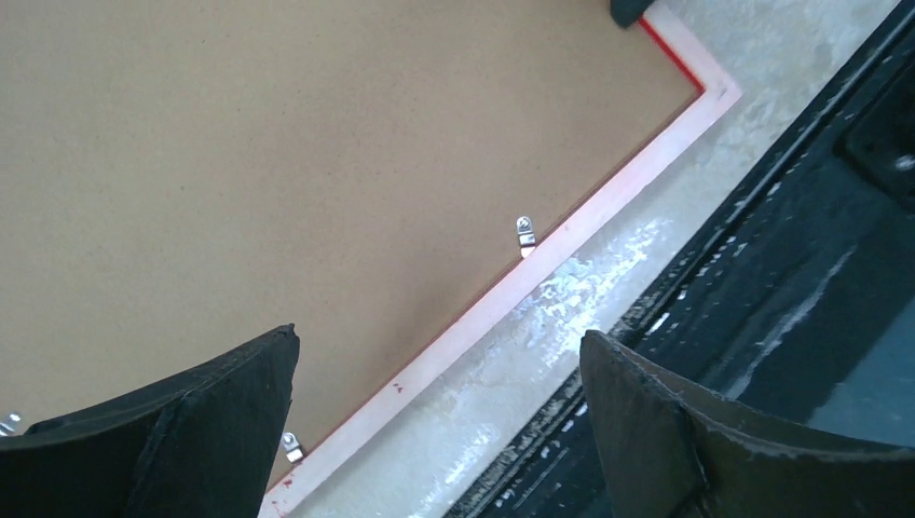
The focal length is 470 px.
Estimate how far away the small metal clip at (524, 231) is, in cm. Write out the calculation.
True size ≈ 2.2 cm
Endpoints: (522, 216), (529, 253)
Size in the image = √((529 − 522)² + (253 − 216)²) = 38 px
Distance from the camera = focal length × true size / size in the image = 470 × 2.2 / 38 = 27.2 cm
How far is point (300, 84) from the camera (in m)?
0.26
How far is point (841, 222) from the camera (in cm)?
28.6
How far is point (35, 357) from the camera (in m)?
0.25
